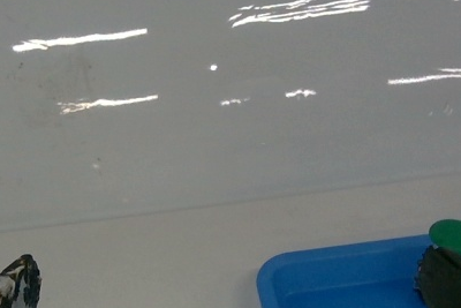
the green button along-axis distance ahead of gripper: 21 cm
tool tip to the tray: 34 cm
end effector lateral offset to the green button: right by 20 cm
